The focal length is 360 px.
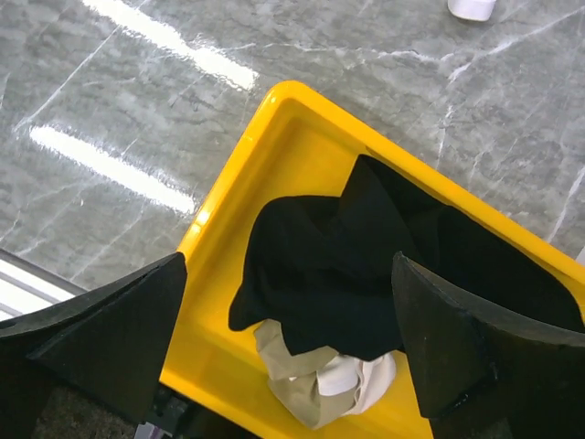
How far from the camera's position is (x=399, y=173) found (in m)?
0.268

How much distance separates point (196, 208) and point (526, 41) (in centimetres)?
31.5

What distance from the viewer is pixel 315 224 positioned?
279mm

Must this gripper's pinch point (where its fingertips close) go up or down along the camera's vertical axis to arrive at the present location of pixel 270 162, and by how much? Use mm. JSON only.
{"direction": "up", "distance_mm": 65}

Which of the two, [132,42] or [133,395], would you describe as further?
[132,42]

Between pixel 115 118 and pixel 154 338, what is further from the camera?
pixel 115 118

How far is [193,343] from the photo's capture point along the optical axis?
320 mm

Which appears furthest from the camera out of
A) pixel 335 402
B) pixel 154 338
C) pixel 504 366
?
pixel 335 402

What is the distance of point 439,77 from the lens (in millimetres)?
302

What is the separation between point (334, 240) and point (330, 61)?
0.152m

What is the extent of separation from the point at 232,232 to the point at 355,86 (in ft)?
0.538

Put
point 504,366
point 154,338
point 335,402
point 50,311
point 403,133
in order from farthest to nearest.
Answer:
point 403,133
point 335,402
point 154,338
point 50,311
point 504,366

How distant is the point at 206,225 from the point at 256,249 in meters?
0.045

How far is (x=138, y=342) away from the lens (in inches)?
4.22

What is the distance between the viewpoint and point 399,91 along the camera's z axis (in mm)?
304

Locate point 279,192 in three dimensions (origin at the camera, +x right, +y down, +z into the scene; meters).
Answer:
(-0.018, -0.022, 0.314)

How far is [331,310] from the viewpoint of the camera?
256 mm

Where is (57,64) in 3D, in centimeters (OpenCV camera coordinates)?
(-20.8, -13.1, 30.5)

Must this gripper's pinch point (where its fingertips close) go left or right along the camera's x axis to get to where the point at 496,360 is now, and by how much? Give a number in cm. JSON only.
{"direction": "right", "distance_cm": 4.3}

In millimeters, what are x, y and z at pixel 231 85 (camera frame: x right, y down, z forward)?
(-58, -113, 305)

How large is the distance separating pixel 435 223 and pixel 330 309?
97 millimetres

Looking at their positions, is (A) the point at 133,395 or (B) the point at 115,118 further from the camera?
(B) the point at 115,118

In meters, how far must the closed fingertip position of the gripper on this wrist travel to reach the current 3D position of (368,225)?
0.119

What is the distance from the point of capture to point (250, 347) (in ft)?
1.103

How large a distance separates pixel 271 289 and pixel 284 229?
0.047 metres

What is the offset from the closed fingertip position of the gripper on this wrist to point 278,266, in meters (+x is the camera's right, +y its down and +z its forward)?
(-0.011, 0.020, 0.132)

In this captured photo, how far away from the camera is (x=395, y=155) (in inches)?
9.90
